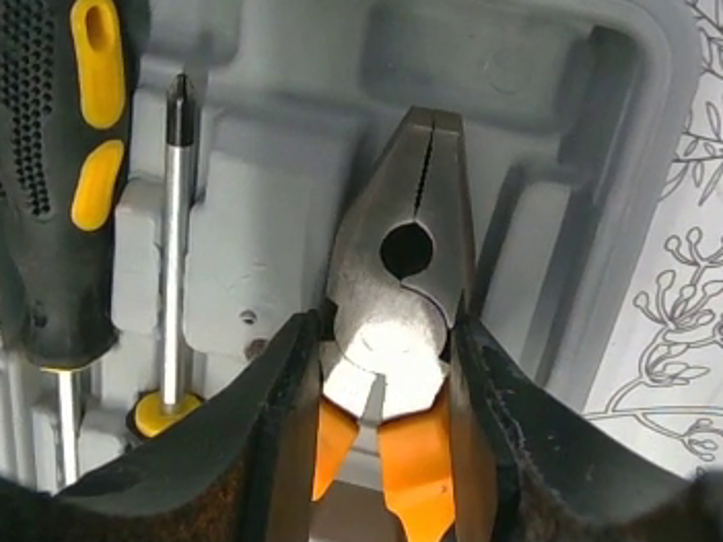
An arm moving in from the image's right side grabs the first object it reaches horizontally. Which is it, the orange-handled pliers at pixel <404, 248> or the black-and-yellow screwdriver at pixel <50, 62>? -> the orange-handled pliers
If the left and right halves of the photo were swapped, would the black-and-yellow screwdriver at pixel <50, 62> end up in the right half? -> yes
